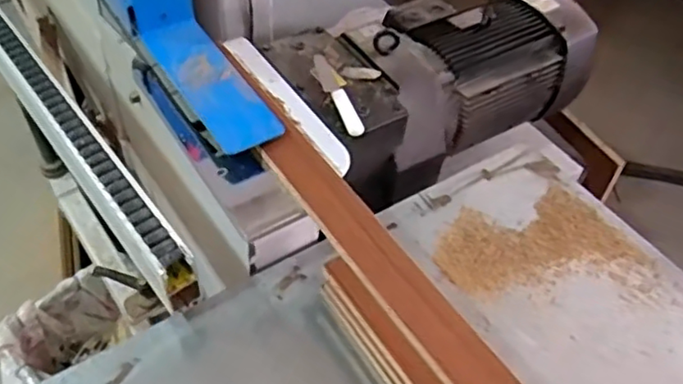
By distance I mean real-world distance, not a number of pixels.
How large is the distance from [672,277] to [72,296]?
47.70 inches

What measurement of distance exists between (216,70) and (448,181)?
374 millimetres

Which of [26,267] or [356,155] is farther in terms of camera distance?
[26,267]

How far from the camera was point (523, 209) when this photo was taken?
2.968 feet

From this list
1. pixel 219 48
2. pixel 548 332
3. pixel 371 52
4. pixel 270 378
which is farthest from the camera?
pixel 371 52

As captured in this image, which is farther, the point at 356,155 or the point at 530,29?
the point at 530,29

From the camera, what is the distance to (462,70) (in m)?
1.024

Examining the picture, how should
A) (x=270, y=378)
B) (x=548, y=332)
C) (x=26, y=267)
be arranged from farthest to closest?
1. (x=26, y=267)
2. (x=548, y=332)
3. (x=270, y=378)

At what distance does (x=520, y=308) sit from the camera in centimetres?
79.9

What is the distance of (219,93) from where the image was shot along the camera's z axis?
0.796 metres

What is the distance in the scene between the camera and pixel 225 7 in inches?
41.58

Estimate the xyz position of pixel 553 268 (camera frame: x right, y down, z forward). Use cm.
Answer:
(28.2, 10.3, 84.3)

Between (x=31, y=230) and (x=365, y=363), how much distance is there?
134.4cm

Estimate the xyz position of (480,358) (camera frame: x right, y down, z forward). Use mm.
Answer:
(130, 155, 587)

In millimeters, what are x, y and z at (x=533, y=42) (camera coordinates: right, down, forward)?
(319, -249, 1055)

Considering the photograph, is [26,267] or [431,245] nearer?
[431,245]

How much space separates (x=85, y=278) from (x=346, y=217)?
0.977m

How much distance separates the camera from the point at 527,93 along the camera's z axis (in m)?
1.097

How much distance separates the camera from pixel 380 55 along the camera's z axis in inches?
37.84

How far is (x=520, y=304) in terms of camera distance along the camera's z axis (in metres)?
0.804

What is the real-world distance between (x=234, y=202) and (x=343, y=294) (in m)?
0.180

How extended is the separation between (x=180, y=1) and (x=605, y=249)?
683 mm

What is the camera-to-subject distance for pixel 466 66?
3.368 feet
